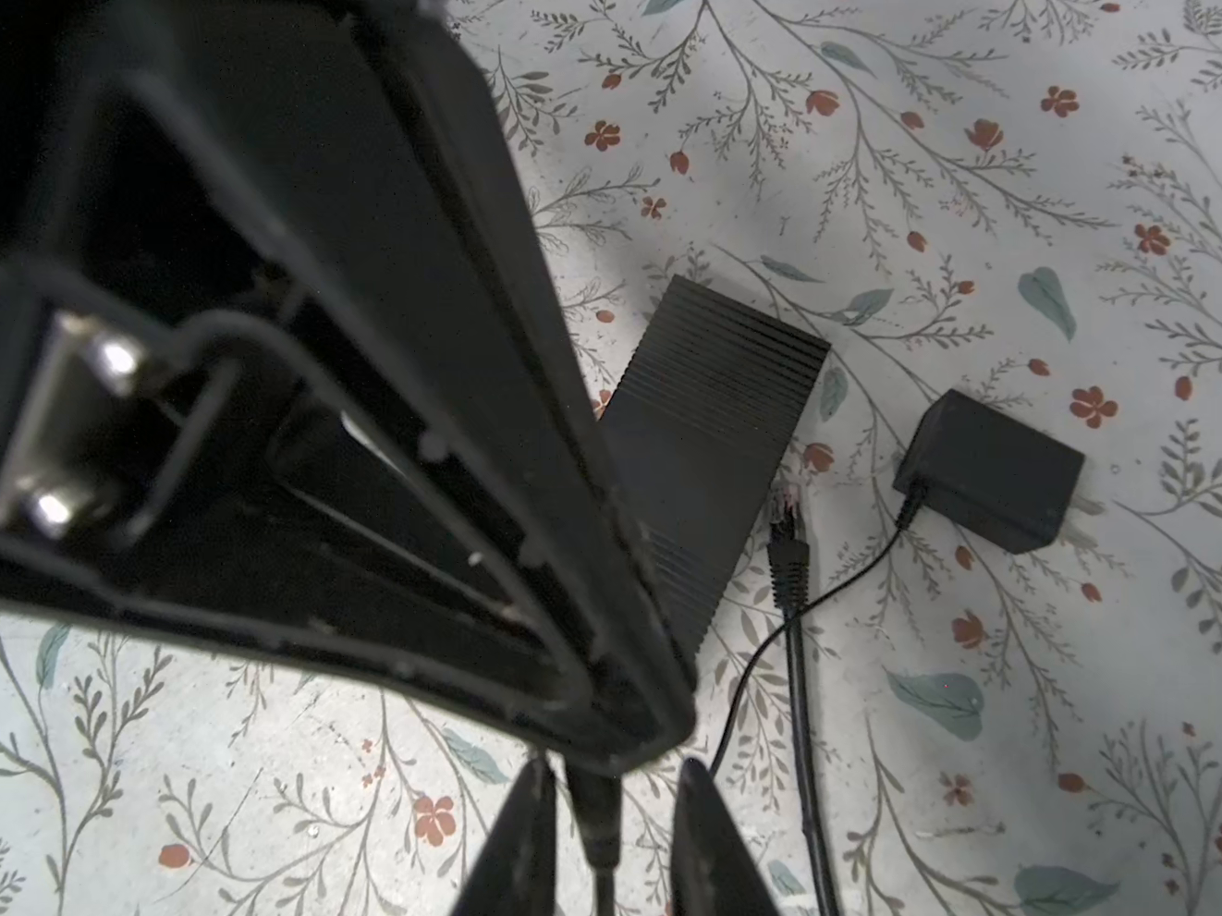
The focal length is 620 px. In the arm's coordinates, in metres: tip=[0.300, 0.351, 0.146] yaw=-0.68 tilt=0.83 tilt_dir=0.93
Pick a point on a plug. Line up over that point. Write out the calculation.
Plug: pixel (988, 471)
Going straight down, the gripper lands at: (606, 793)
Error right in the picture ~ 0.128 m
Error up in the picture ~ 0.079 m
Picture right, in the arm's axes = (cos(yaw), sin(yaw)) = (cos(-0.68), sin(-0.68)) = (0.778, -0.629)
Picture up, in the arm's axes = (-sin(yaw), cos(yaw)) = (0.629, 0.778)
Move = error right * picture right + error up * picture up = 0.128 * (0.778, -0.629) + 0.079 * (0.629, 0.778) = (0.149, -0.019) m
Target = tip + move = (0.300, 0.351) + (0.149, -0.019) = (0.449, 0.332) m
Distance to move = sqrt(0.149**2 + (-0.019)**2) = 0.150 m
Already lined up (within 0.02 m)? 0.150 >= 0.02, so no
